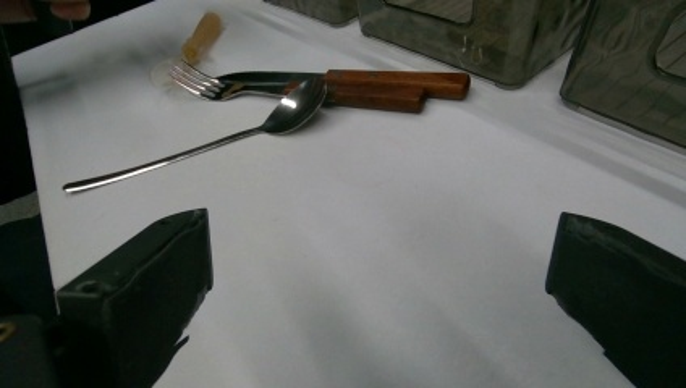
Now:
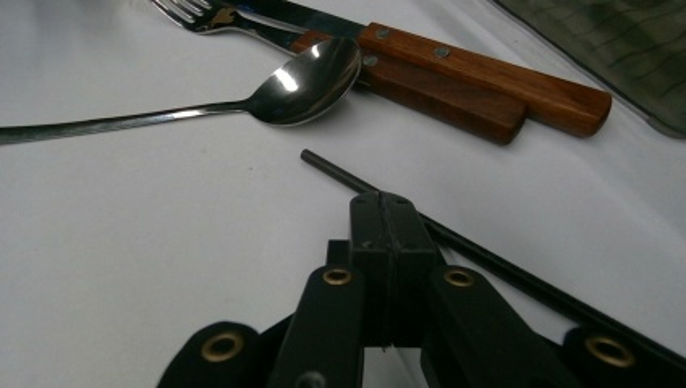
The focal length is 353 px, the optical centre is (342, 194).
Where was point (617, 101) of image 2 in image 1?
[477, 79]
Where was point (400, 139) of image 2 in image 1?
[359, 124]
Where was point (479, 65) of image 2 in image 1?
[395, 76]
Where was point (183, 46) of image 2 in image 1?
[211, 109]
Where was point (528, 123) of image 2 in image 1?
[429, 100]
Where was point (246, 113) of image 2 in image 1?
[262, 133]
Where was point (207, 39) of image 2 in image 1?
[226, 102]
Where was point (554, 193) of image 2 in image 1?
[450, 128]
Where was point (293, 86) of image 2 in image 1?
[292, 107]
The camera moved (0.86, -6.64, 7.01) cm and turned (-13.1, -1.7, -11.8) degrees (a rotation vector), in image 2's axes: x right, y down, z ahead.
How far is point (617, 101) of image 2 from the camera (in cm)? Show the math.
Match in image 1: (477, 79)
Lens distortion: small
Without the rotation = (477, 79) rotated by (13.1, 1.7, 11.8) degrees = (535, 15)
Parallax in y = 15 - 101 = -86 px
Pixels from centre = 15 - 194 = -179 px
Depth = (focal length * move down - pixels from centre * move ahead) / parallax = (353 * (-6.64) - (-179) * 7.01) / (-86) = (-2343.92 - (-1254.79)) / (-86) = -1089.13 / (-86) = 12.7 cm
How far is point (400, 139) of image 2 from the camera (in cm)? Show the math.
Match in image 1: (359, 124)
Lens distortion: small
Without the rotation = (359, 124) rotated by (13.1, 1.7, 11.8) degrees = (395, 41)
Parallax in y = 41 - 139 = -98 px
Pixels from centre = 41 - 194 = -153 px
Depth = (focal length * move down - pixels from centre * move ahead) / parallax = (353 * (-6.64) - (-153) * 7.01) / (-98) = (-2343.92 - (-1072.53)) / (-98) = -1271.39 / (-98) = 13.0 cm
